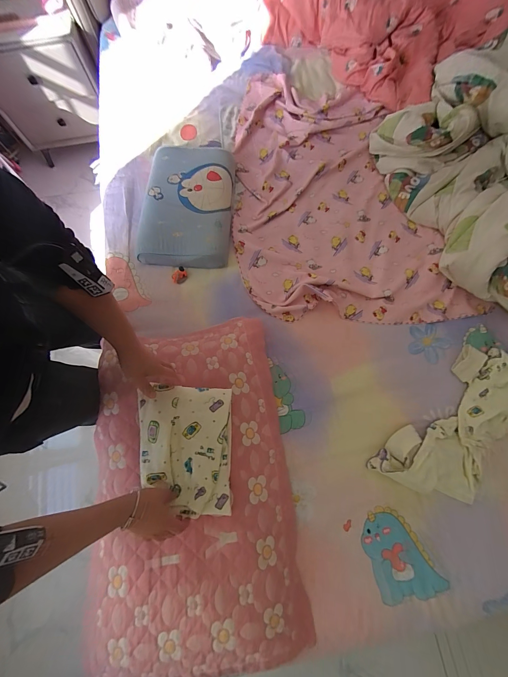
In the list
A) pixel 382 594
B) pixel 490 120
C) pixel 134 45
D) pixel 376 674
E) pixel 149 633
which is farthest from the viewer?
pixel 134 45

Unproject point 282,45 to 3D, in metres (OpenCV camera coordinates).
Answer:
(0.115, -1.179, 1.139)

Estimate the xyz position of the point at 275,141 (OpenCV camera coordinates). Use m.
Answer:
(0.077, -0.697, 1.001)

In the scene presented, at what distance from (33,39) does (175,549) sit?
1775mm

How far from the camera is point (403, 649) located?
1.061 meters

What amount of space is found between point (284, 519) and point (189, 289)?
650 mm

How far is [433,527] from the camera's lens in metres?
0.669

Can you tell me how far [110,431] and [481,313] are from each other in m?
1.046

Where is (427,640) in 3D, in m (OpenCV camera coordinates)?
(0.660, 1.149, 1.075)

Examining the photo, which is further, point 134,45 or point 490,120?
point 134,45

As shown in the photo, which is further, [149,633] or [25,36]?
[25,36]

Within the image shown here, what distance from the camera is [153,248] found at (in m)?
0.817

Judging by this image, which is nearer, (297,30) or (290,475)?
(290,475)

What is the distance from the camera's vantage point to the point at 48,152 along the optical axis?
1.461m

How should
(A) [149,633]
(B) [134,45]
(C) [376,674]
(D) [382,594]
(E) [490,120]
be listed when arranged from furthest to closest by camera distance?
(B) [134,45] > (C) [376,674] > (E) [490,120] > (D) [382,594] > (A) [149,633]

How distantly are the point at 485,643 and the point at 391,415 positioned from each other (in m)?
1.094

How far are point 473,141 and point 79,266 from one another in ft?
3.964

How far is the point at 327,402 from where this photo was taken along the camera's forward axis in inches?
29.45

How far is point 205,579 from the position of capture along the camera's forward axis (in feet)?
1.852

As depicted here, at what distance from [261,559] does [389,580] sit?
0.311 metres

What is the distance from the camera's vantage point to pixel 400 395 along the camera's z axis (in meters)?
0.758

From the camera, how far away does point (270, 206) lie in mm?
915

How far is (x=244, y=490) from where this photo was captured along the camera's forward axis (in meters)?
0.619
